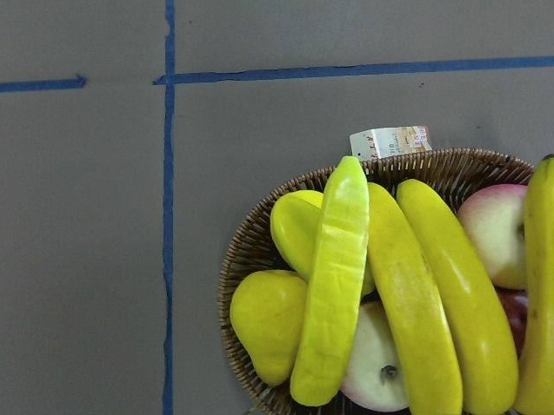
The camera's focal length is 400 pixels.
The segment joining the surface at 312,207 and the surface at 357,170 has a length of 5.2 cm.
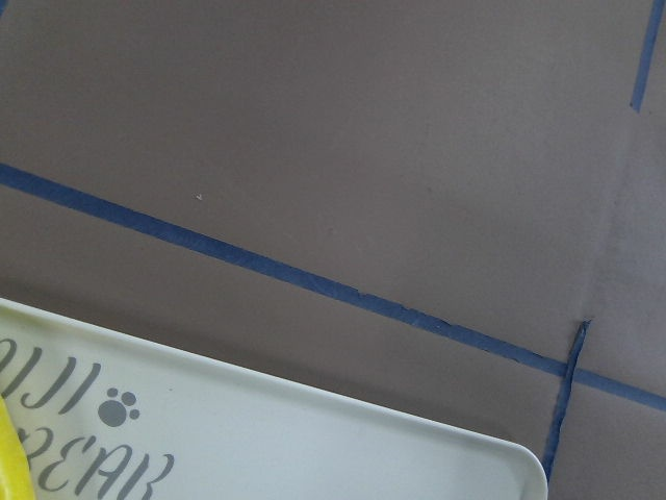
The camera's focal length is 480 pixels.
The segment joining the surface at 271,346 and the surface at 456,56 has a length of 22.3 cm.
